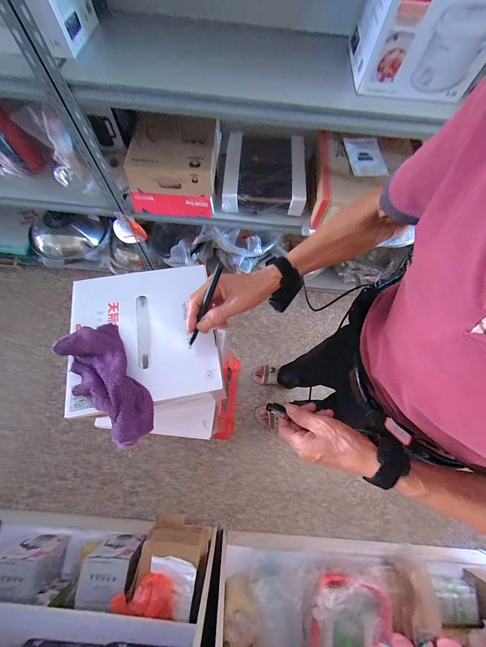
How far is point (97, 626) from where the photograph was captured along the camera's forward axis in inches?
25.59

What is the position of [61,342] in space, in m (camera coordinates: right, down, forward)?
(-0.284, 0.031, 0.375)

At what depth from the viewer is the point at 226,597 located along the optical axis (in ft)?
2.606

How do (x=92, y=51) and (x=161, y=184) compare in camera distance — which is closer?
(x=92, y=51)

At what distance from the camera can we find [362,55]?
2.160 ft

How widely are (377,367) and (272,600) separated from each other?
3.116ft

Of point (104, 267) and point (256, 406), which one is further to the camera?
point (104, 267)

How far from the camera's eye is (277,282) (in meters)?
0.379

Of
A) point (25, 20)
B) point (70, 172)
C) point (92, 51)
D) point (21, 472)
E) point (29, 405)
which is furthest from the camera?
point (29, 405)

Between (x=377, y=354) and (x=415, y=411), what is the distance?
0.320 feet

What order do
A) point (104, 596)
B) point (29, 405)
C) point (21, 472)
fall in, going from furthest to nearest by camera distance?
point (29, 405)
point (21, 472)
point (104, 596)

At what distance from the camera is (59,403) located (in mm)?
1209

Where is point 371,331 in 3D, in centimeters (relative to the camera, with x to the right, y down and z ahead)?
(22.2, 1.5, 41.5)

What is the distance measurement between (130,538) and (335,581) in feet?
2.476

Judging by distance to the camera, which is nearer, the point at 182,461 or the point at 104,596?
the point at 104,596

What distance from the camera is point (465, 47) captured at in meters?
0.577

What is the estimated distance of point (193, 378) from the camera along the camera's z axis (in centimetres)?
39.6

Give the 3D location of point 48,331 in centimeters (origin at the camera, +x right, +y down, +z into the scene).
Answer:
(-108.2, 4.6, 133.8)

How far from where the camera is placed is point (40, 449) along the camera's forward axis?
3.727 ft

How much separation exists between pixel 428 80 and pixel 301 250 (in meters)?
0.688

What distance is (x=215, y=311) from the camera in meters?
0.345

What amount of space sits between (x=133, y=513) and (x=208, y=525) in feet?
1.088

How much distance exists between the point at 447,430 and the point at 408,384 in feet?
0.214
